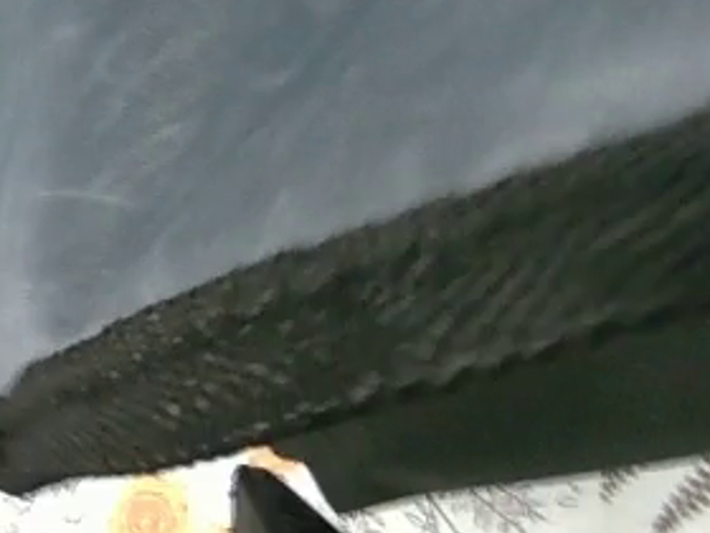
Point (x=698, y=488) and point (x=333, y=90): which of them is farther from the lens? Answer: Point (x=698, y=488) is further away.
What distance separates point (x=100, y=496) from the camera? Answer: It's about 406 mm away.
Of the two, point (x=74, y=460) and point (x=191, y=488), which one is farther back? Answer: The more distant is point (x=191, y=488).
depth check: point (x=11, y=516) beyond point (x=663, y=511)? Answer yes or no. Answer: yes
How far do you reckon point (x=663, y=511) is from point (x=11, y=516)? Answer: I'd say 244 mm.
Compute the norm of the vector from point (x=333, y=90) to point (x=191, y=488). Answer: Roughly 267 mm in a straight line.
